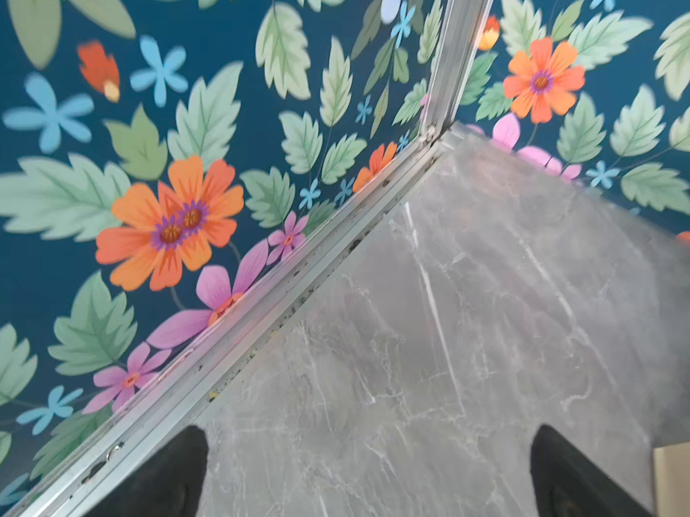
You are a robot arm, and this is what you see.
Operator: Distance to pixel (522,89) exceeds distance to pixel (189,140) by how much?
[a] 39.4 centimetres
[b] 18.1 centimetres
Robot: b
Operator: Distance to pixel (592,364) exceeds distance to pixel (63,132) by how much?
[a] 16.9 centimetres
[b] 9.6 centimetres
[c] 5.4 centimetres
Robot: b
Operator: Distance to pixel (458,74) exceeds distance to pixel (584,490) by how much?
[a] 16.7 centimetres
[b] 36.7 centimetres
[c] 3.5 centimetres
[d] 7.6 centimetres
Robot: b
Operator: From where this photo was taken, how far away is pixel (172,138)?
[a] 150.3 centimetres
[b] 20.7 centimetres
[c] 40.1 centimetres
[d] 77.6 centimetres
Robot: b
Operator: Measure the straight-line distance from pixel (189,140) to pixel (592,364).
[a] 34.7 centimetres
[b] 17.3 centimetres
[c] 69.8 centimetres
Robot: a
